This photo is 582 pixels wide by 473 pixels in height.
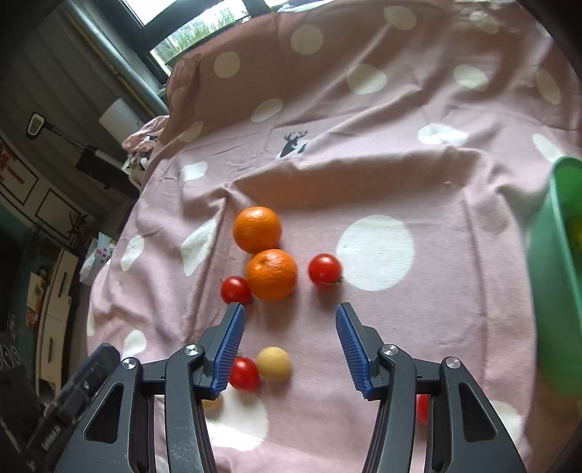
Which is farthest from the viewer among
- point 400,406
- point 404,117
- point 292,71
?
point 292,71

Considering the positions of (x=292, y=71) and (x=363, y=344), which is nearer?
(x=363, y=344)

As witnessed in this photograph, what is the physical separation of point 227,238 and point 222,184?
66 millimetres

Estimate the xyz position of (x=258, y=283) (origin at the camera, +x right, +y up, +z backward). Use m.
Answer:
(-0.025, -0.027, -0.175)

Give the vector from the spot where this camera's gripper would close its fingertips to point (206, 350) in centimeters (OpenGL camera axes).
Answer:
(-3.5, -0.4, 4.9)

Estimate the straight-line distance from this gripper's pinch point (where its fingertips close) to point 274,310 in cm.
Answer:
6.8

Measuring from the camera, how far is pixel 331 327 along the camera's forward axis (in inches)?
6.58

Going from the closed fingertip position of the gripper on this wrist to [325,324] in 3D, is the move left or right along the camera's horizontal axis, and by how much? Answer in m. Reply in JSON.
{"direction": "right", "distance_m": 0.027}

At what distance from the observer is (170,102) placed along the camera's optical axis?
1.412 ft

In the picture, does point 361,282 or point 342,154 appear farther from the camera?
point 342,154

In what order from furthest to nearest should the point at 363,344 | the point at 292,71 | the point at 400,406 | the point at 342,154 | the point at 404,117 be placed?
the point at 292,71, the point at 404,117, the point at 342,154, the point at 363,344, the point at 400,406

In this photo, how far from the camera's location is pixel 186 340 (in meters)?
0.177

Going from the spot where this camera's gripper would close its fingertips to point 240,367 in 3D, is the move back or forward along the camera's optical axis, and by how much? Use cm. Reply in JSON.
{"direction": "forward", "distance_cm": 2.5}

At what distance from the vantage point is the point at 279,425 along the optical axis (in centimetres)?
13.9

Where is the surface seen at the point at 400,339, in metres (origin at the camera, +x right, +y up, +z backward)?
(0.081, -0.065, -0.140)

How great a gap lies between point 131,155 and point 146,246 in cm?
41.3

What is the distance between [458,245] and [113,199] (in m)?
2.180

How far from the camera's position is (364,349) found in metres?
0.078

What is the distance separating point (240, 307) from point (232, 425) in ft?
0.438

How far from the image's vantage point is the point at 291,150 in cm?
28.8

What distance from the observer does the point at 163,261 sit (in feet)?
0.907

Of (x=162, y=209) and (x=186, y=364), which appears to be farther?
(x=162, y=209)

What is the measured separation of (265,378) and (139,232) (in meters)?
0.346

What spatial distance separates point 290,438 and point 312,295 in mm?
125

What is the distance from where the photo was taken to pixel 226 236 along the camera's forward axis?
23.4cm

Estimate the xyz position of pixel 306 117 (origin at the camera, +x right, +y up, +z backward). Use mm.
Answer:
(26, 208, -309)

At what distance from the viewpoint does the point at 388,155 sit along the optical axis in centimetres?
18.4
